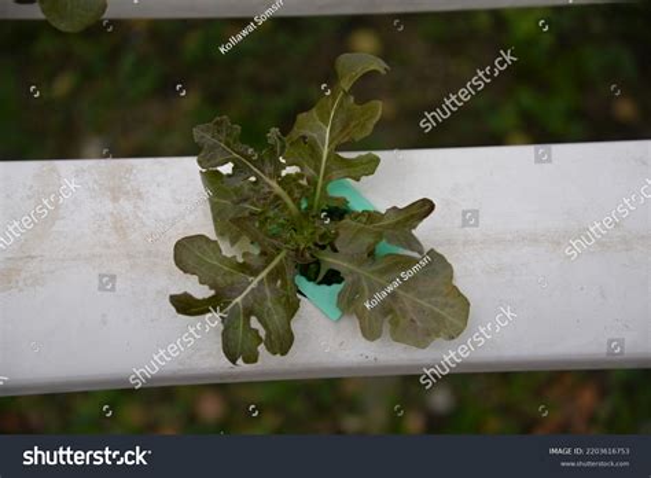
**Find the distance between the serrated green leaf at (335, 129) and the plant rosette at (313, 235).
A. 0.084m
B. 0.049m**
B.

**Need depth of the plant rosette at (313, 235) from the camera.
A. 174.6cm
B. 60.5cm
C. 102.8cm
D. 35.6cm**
B.

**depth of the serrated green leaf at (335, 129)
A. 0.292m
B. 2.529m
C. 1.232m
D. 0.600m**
D.

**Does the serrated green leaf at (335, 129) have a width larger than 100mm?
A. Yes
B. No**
B.

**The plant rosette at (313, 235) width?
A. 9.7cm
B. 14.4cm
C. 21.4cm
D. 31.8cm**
B.

